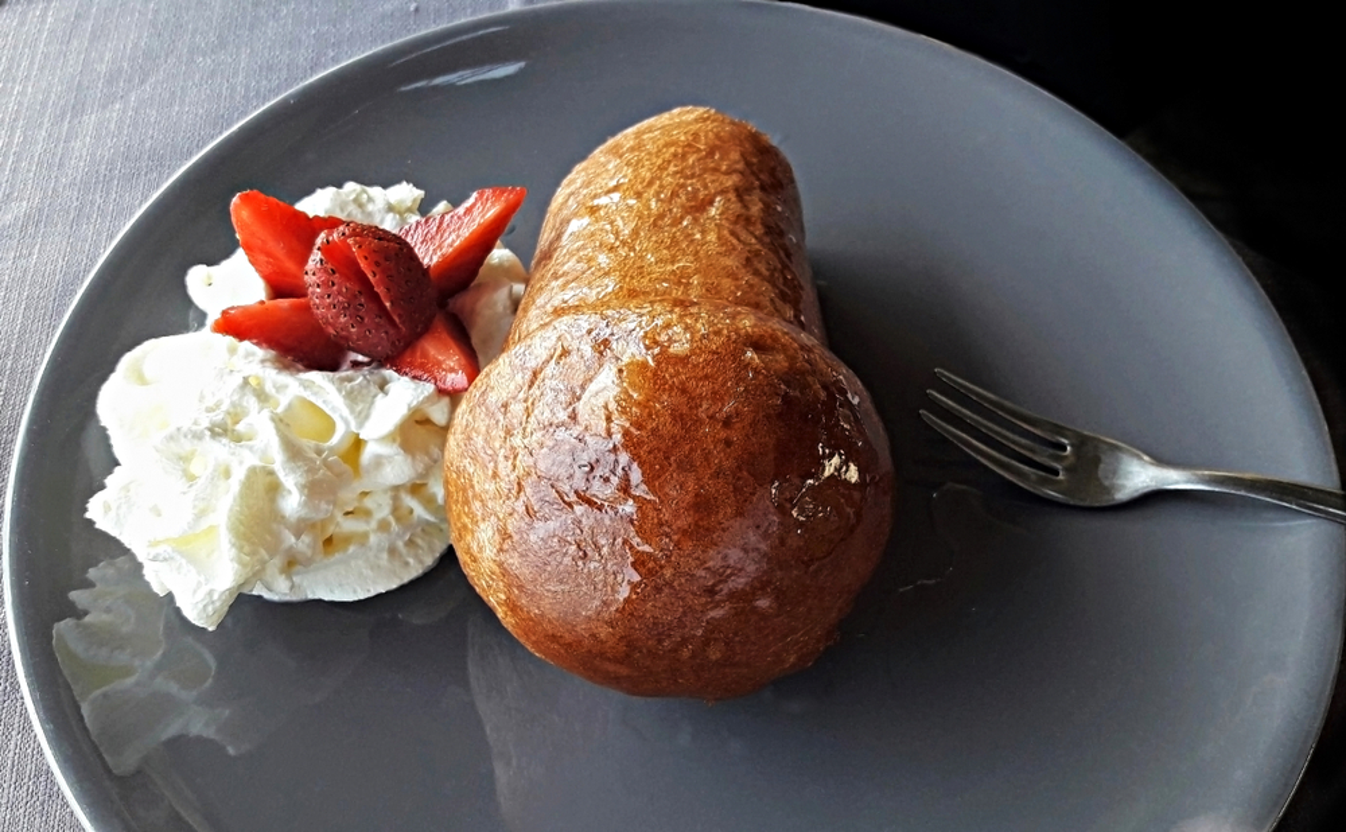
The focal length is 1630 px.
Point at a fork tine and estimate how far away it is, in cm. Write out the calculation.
Position in the image: (996, 459)
Edges: (921, 415), (1059, 497)
Size in the image = √((1059 - 921)² + (497 - 415)²) = 161 px
Actual size ≈ 3.4 cm
Distance from the camera = focal length × actual size / size in the image = 1630 × 3.4 / 161 = 34.4 cm
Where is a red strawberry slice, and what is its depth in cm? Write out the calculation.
Position in the image: (283, 331)
Edges: (222, 311), (345, 353)
Size in the image = √((345 - 222)² + (353 - 311)²) = 130 px
Actual size ≈ 2.7 cm
Distance from the camera = focal length × actual size / size in the image = 1630 × 2.7 / 130 = 33.9 cm
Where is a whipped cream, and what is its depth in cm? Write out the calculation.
Position in the image: (281, 446)
Edges: (136, 555), (524, 272)
Size in the image = √((524 - 136)² + (555 - 272)²) = 480 px
Actual size ≈ 9.6 cm
Distance from the camera = focal length × actual size / size in the image = 1630 × 9.6 / 480 = 32.6 cm
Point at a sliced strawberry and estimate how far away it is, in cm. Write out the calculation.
Position in the image: (369, 290)
Edges: (323, 232), (409, 342)
Size in the image = √((409 - 323)² + (342 - 232)²) = 140 px
Actual size ≈ 2.8 cm
Distance from the camera = focal length × actual size / size in the image = 1630 × 2.8 / 140 = 32.6 cm
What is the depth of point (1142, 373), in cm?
35.5
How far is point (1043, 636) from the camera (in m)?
0.322
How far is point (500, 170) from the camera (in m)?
0.392
